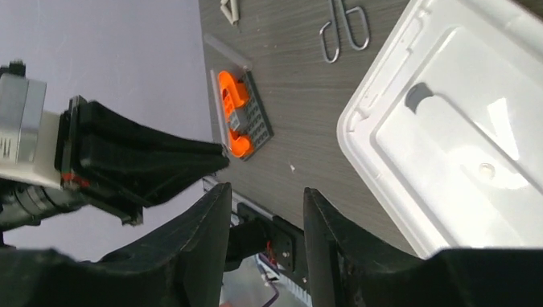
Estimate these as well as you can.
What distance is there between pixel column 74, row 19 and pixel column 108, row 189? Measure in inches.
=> It's about 22.7 in.
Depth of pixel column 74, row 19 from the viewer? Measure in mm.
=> Approximately 688 mm.
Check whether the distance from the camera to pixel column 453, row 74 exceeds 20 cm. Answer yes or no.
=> Yes
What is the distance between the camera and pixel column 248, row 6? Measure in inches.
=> Approximately 22.6 in.
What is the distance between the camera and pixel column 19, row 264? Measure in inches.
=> Estimated at 1.3 in.
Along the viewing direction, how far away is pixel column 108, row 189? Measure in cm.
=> Maybe 27.0 cm.
